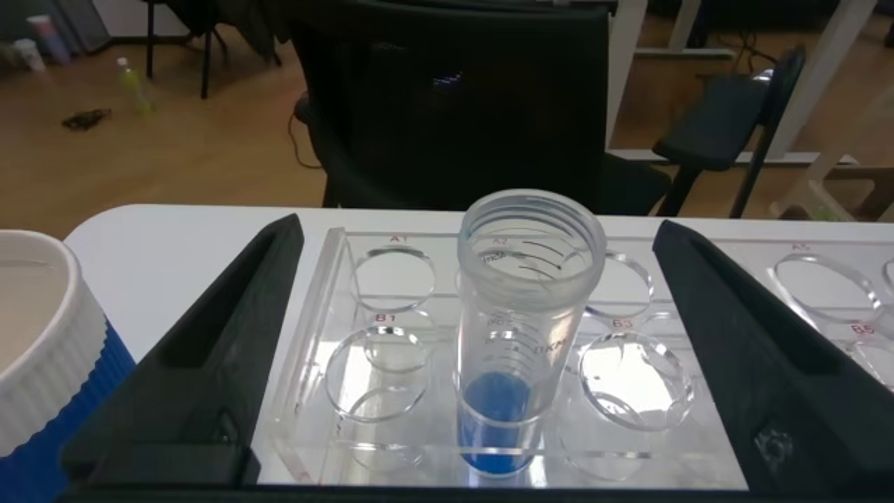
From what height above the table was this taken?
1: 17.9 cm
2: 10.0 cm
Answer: 1
